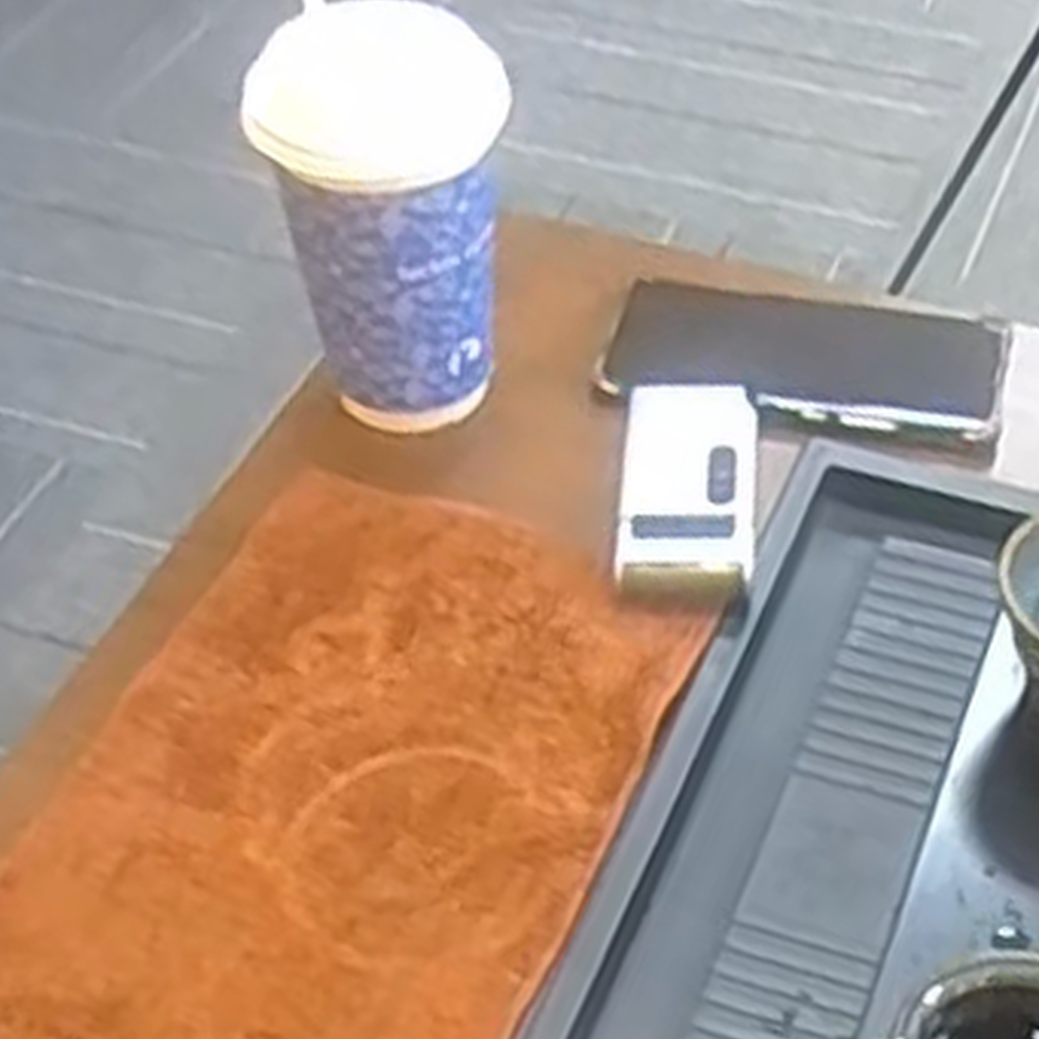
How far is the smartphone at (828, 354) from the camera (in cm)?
74.1
